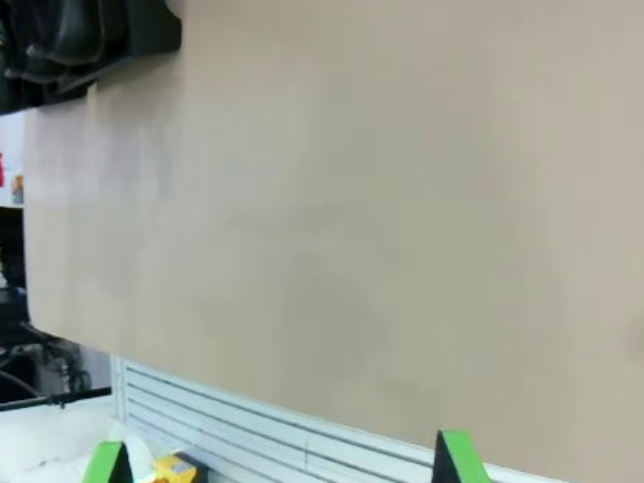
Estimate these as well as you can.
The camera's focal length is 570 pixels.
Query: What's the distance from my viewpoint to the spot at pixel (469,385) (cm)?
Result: ~38.8 centimetres
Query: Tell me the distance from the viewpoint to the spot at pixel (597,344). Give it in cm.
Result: ~32.6 centimetres
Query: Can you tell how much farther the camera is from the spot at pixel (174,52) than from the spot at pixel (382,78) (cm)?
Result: ~18.7 centimetres
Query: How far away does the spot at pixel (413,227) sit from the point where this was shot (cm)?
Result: ~41.9 centimetres
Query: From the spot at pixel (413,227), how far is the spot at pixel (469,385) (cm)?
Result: ~12.3 centimetres
